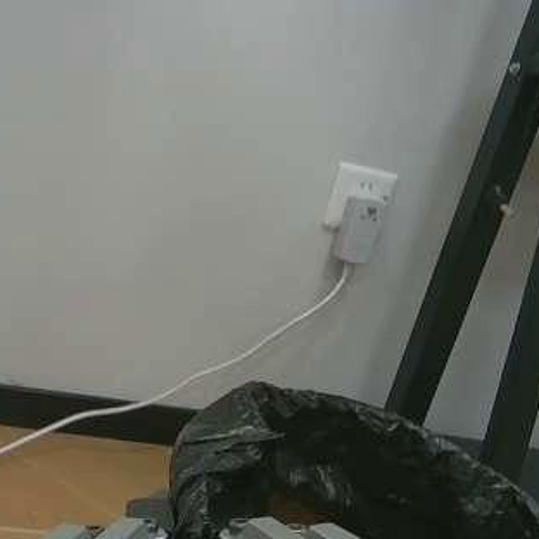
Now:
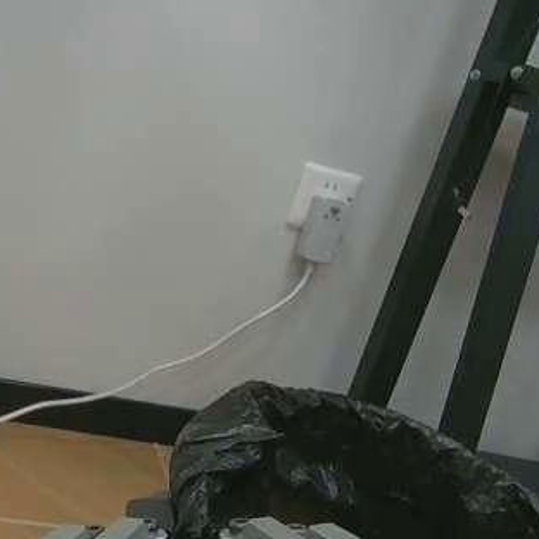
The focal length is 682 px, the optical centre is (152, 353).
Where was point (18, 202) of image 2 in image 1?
[53, 216]
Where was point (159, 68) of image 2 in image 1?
[191, 75]
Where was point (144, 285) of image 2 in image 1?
[180, 293]
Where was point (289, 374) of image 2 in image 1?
[328, 375]
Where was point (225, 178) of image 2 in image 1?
[259, 183]
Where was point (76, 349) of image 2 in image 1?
[115, 359]
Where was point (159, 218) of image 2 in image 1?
[194, 225]
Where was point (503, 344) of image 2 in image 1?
out of view
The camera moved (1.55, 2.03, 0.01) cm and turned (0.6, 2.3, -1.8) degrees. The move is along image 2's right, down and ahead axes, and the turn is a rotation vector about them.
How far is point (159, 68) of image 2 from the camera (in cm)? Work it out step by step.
Same point in image 1: (191, 75)
Lens distortion: small
Without the rotation = (191, 75) rotated by (-0.6, -2.3, 1.8) degrees = (172, 85)
Disparity in y = 85 − 68 = 17 px
Pixels from centre = 85 − 353 = -268 px
Depth = (focal length × move down − pixels from centre × move ahead) / disparity = (682 × 2.03 − (-268) × 0.01) / 17 = (1384.46 − (-2.68)) / 17 = 1387.14 / 17 = 81.6 cm
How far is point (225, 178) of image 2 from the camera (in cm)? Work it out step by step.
Same point in image 1: (259, 183)
Lens distortion: small
Without the rotation = (259, 183) rotated by (-0.6, -2.3, 1.8) degrees = (236, 194)
Disparity in y = 194 − 178 = 16 px
Pixels from centre = 194 − 353 = -159 px
Depth = (focal length × move down − pixels from centre × move ahead) / disparity = (682 × 2.03 − (-159) × 0.01) / 16 = (1384.46 − (-1.59)) / 16 = 1386.05 / 16 = 86.6 cm
